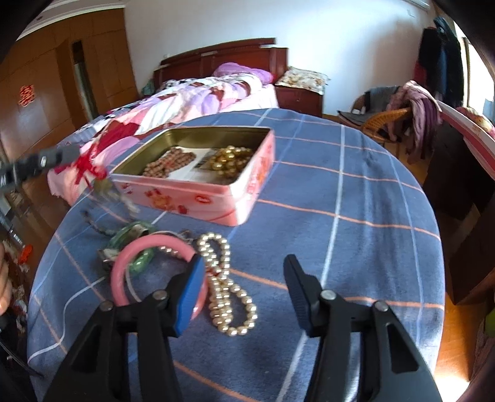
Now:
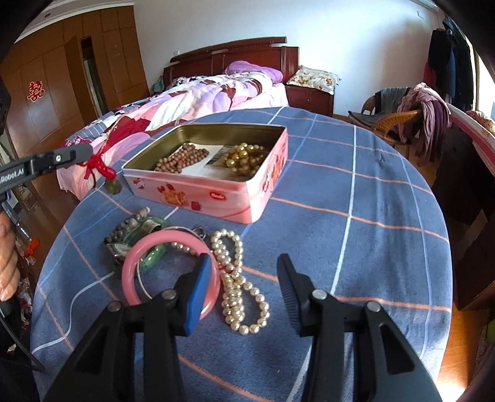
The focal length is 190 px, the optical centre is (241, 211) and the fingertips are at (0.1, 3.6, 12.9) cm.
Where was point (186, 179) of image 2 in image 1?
[172, 184]
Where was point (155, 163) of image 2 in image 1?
[143, 168]
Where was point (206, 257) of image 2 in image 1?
[199, 258]
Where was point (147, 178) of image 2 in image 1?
[135, 183]
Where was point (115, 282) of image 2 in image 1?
[106, 287]
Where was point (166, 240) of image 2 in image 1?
[153, 244]
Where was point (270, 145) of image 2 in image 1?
[255, 147]
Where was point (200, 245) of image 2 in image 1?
[186, 249]
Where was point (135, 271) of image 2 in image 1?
[124, 275]
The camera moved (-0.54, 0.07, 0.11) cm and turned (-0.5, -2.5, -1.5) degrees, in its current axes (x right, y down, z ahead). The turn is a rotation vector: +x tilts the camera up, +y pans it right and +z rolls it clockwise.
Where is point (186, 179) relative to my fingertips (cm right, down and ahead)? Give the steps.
Same point in image 1: (172, 184)
Lens distortion: small
With the camera's turn undone = (172, 184) rotated by (0.5, 2.5, 1.5) degrees = (182, 181)
Disparity in x = 182 − 186 = -4 px, too small to triangulate
Depth ≈ 17.6 cm
Right of the camera ≈ -5.3 cm
Down from the camera ≈ -3.0 cm
From the fingertips = (right, down, depth) − fingertips = (-5.3, -3.0, 17.6) − (0.1, 3.6, 12.9) = (-5.4, -6.6, 4.7) cm
Between the fingers? no
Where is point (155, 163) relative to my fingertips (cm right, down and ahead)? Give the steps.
Same point in image 1: (143, 168)
Lens distortion: too large to triangulate
Depth ≈ 28.1 cm
Right of the camera ≈ -14.1 cm
Down from the camera ≈ -7.8 cm
From the fingertips = (right, down, depth) − fingertips = (-14.1, -7.8, 28.1) − (0.1, 3.6, 12.9) = (-14.2, -11.4, 15.2) cm
Between the fingers? no
